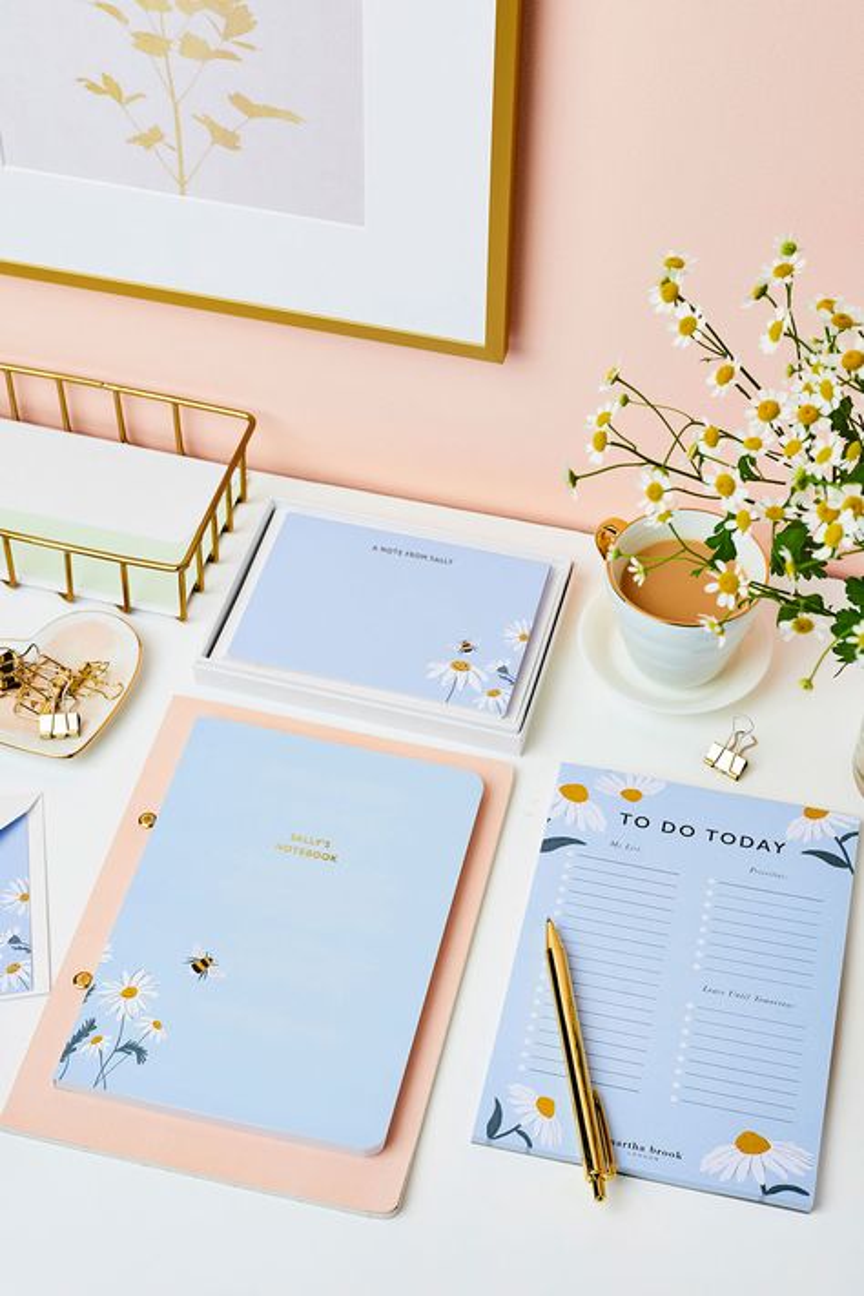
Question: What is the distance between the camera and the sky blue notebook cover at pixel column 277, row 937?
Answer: about 116.7 cm

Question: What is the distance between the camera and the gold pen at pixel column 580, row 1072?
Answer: about 112.1 cm

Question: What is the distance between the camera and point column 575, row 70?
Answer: about 113.3 cm

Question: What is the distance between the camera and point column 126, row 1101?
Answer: about 112.5 cm

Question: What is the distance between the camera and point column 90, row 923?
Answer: about 118.0 cm

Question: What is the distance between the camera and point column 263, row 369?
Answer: about 131.9 cm

